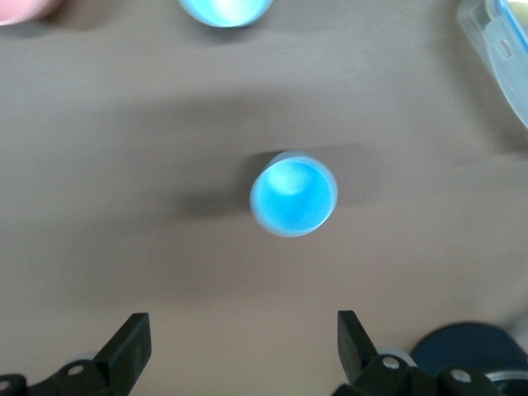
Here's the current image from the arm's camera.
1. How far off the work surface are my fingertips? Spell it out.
Twenty-four centimetres
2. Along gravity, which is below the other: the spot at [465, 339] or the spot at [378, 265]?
The spot at [378, 265]
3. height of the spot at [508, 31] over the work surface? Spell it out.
Seven centimetres
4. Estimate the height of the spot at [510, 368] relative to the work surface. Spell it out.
Eight centimetres
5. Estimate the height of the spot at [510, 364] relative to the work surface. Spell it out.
Seven centimetres
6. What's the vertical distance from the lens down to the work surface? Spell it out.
Thirty-seven centimetres
